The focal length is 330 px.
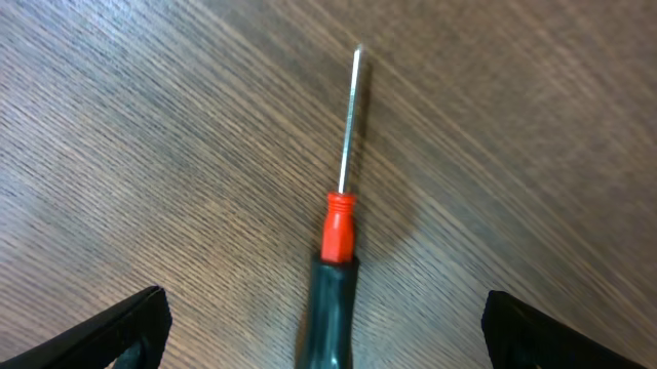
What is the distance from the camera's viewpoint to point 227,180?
124mm

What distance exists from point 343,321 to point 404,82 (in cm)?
8.9

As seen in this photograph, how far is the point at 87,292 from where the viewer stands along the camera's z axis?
130 millimetres

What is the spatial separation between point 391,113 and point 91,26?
108 millimetres

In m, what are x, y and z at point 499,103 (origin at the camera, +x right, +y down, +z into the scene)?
(0.065, -0.030, 0.123)

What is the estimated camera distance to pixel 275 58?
0.12 meters

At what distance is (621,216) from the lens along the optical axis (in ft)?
0.44

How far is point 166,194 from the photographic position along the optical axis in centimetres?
12.4

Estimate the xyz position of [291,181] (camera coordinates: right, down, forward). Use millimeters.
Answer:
(-13, -1, 125)

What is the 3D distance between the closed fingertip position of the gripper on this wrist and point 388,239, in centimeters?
4.6

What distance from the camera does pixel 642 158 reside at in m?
0.13

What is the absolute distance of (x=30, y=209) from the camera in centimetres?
12.3

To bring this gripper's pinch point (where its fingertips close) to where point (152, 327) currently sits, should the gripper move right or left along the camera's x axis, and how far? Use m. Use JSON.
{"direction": "left", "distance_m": 0.045}

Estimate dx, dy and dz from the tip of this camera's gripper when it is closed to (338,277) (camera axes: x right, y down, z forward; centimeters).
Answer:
(0.5, -0.2, 2.0)

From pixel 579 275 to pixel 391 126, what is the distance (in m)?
0.10

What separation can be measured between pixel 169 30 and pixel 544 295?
17.9 cm

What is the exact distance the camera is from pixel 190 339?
0.445ft

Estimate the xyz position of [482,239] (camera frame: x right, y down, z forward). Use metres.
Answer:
(0.063, 0.022, 0.133)

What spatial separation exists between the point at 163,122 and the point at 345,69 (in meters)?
0.07

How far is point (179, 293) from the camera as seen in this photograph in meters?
0.13

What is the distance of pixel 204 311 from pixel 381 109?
105mm

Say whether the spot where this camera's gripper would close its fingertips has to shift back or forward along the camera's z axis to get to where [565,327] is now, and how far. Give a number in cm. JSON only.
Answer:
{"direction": "back", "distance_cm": 2.5}
